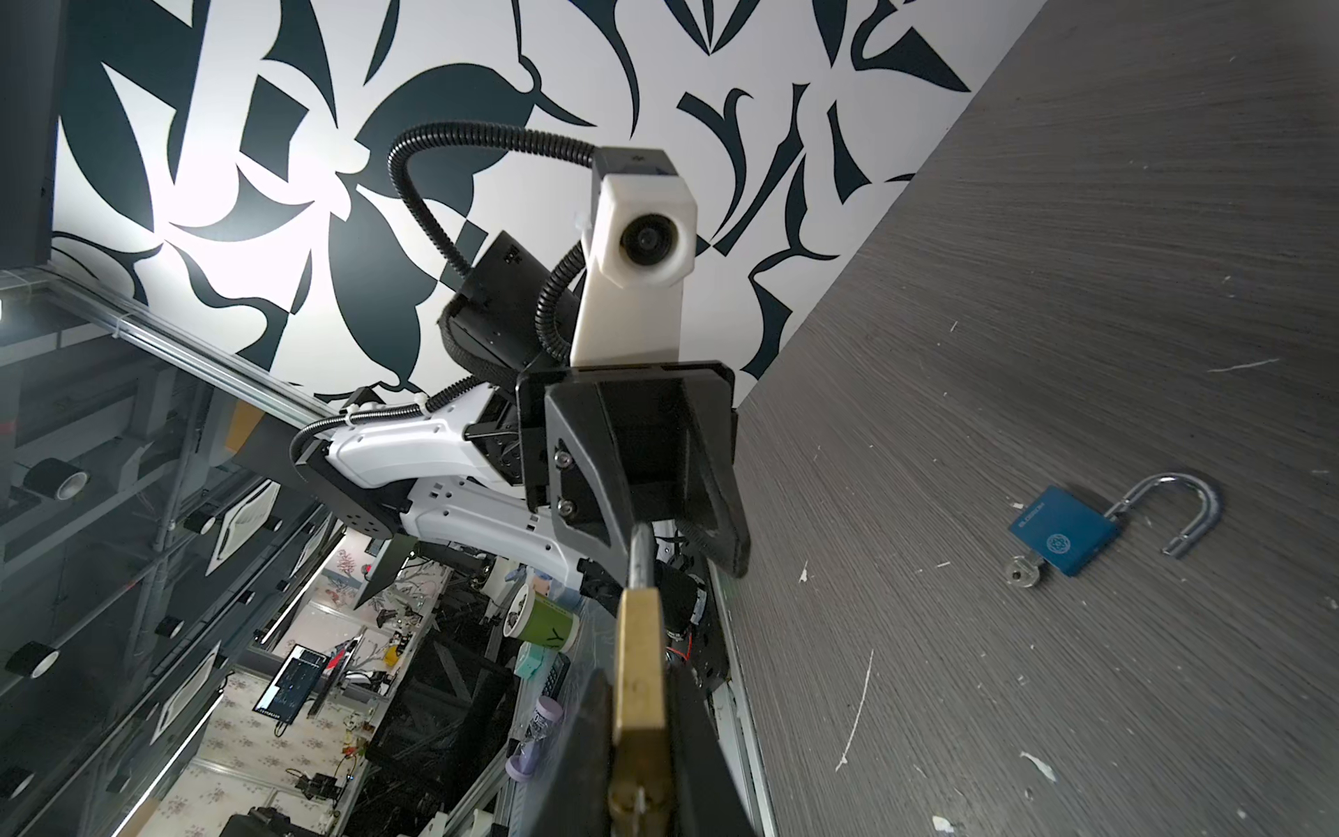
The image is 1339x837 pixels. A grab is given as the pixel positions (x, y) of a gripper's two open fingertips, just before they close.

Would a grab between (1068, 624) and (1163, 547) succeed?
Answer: No

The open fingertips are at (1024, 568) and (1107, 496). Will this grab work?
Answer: Yes

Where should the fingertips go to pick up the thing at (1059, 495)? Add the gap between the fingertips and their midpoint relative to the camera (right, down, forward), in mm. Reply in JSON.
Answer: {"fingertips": [[1027, 571], [1105, 495]], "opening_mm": 56, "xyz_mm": [240, 58, 264]}

